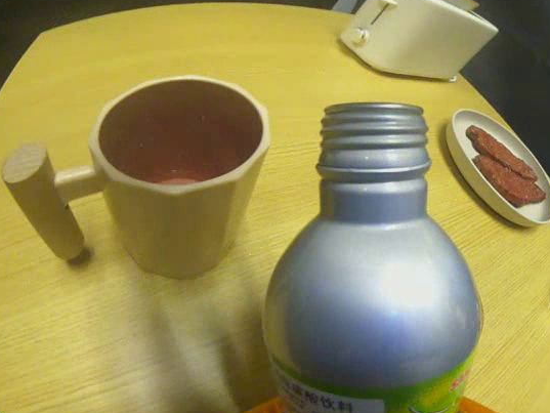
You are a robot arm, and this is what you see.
the round wooden table at [121, 347] depth value (centimetres)	19
point [208, 356] depth value (centimetres)	19
the cream toaster at [418, 30] depth value (centimetres)	36
the silver bottle at [372, 296] depth value (centimetres)	7
point [114, 352] depth value (centimetres)	19
point [258, 122] depth value (centimetres)	17
